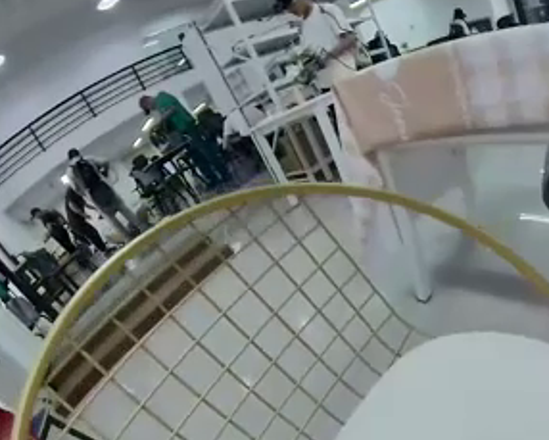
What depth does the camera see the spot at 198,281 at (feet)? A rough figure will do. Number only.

7

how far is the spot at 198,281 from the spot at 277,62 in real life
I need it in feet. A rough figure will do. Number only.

7

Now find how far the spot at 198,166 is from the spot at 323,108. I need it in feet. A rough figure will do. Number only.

10

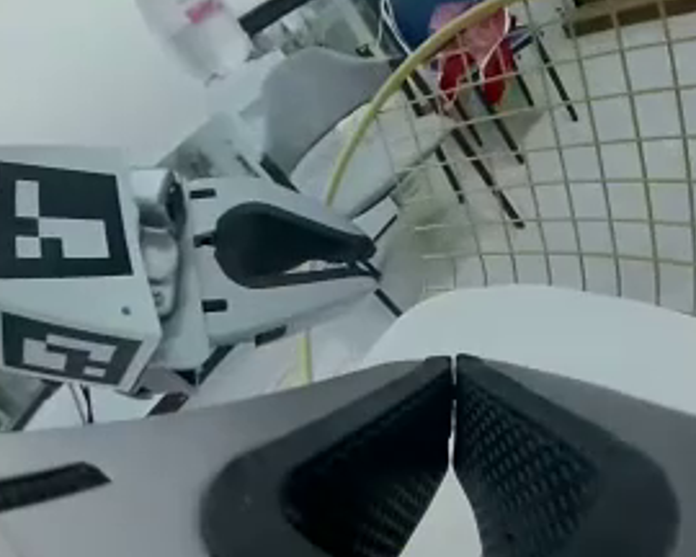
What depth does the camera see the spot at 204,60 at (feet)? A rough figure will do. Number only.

4

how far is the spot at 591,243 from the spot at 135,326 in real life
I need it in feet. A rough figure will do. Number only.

4

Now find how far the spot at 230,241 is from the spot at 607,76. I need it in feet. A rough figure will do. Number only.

6

